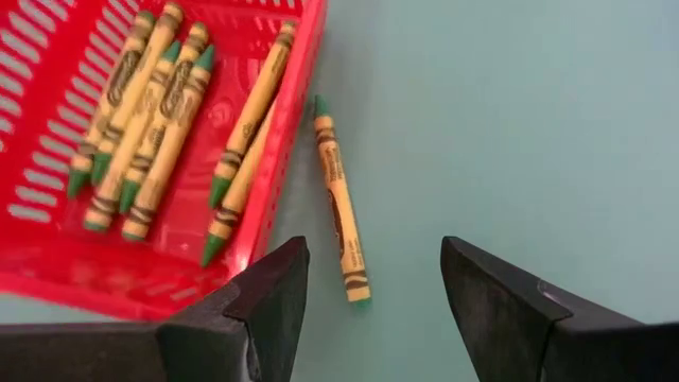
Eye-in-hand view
[request] Please report the left/right offset of the stray crayon from the gripper. Round it. Tell me briefly.
[reply] 1 cm to the left.
[request] Given the gripper's current pointing direction, how far ahead of the fingertips is the stray crayon? Round it. Tell me briefly.
[reply] 5 cm more.
